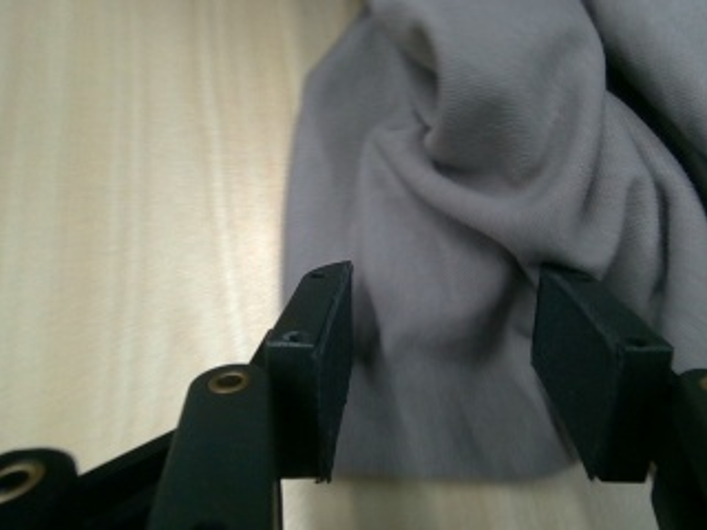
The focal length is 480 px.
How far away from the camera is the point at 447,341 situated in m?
0.096

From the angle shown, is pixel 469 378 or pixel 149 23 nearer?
pixel 469 378

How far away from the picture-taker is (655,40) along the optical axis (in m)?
0.098

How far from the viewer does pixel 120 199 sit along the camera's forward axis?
14.0cm

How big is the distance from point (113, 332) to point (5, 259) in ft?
0.125

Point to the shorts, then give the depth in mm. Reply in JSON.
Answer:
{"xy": [482, 199], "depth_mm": 92}

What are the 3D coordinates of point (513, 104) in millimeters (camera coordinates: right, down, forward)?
(30, -30, 87)

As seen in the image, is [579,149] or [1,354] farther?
[1,354]

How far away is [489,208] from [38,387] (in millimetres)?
116

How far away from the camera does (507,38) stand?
89 mm

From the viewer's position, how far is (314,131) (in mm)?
136

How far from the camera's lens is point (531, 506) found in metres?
0.089

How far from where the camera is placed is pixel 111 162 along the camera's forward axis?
5.70 inches

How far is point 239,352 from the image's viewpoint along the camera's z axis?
0.404ft

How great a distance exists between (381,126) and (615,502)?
0.328 feet

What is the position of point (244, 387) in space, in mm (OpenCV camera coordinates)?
(-15, 17, 68)

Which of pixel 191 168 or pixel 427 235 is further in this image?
pixel 191 168

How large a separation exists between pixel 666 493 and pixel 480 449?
34 millimetres
